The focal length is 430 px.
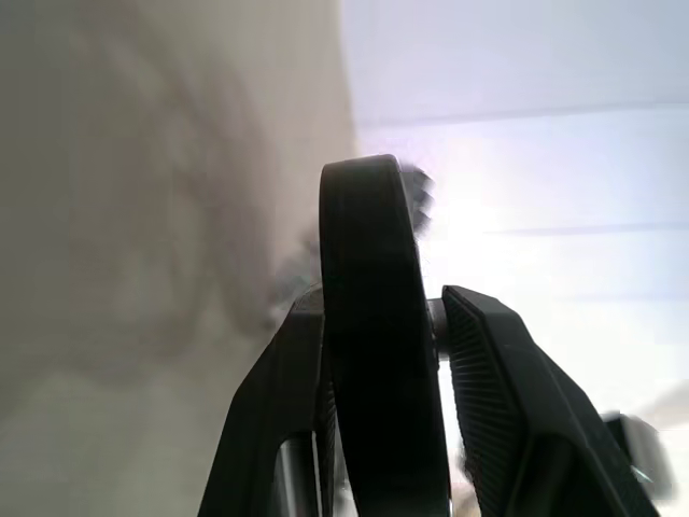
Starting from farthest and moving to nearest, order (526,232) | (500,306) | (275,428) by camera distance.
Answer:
1. (526,232)
2. (500,306)
3. (275,428)

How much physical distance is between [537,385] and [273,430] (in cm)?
3.9

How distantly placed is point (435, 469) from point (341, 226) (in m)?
0.05

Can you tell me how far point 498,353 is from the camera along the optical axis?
0.07 meters

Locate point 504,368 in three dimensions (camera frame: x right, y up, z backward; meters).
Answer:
(0.025, -0.017, -0.066)

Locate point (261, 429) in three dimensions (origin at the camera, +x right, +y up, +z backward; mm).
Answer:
(-12, -24, -60)

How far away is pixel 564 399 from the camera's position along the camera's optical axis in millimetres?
62

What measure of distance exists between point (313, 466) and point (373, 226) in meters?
0.04

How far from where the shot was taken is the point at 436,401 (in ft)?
0.24

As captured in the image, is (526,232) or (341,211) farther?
(526,232)

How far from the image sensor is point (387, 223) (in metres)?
0.08

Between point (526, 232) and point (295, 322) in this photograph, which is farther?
point (526, 232)

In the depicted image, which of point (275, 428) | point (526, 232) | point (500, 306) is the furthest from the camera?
point (526, 232)

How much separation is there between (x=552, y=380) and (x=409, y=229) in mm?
35

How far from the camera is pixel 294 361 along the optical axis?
68 millimetres

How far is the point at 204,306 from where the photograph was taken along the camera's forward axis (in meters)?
0.15

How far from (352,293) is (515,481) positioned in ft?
0.12

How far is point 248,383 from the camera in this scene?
0.214ft

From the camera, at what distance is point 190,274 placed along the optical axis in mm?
146

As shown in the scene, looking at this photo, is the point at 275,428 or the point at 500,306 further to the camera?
the point at 500,306

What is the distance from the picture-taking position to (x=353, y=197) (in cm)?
8.6

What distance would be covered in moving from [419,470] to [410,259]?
3.7 cm

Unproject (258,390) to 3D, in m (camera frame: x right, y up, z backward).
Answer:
(-0.013, -0.020, -0.064)
